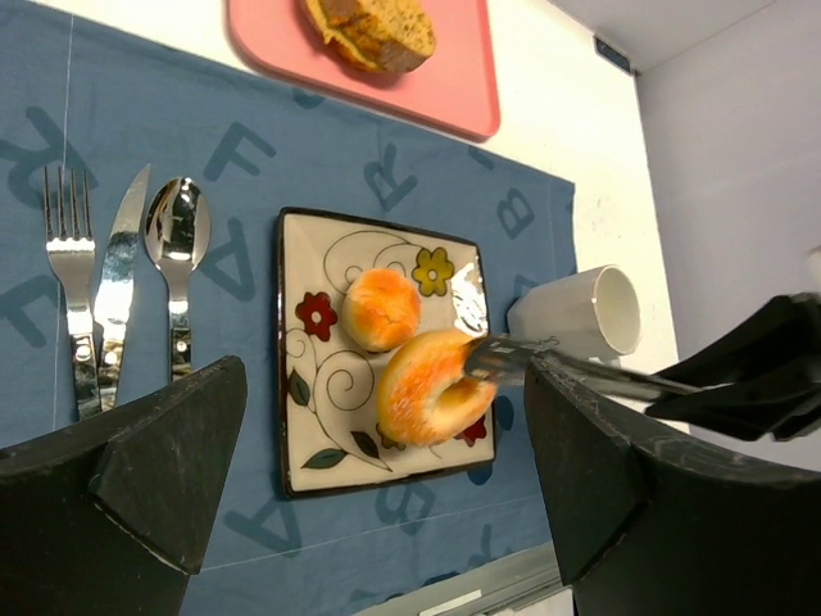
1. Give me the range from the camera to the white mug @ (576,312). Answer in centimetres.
Maybe 45.4 cm.
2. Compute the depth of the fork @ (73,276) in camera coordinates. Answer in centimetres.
Approximately 30.0 cm.
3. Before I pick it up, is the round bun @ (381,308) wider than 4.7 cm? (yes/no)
Yes
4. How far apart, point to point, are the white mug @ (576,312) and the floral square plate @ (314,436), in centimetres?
About 25.4 cm apart.
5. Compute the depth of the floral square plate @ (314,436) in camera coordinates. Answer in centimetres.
36.9 cm from the camera.
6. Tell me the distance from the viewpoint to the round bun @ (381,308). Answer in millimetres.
Roughly 381 mm from the viewpoint.
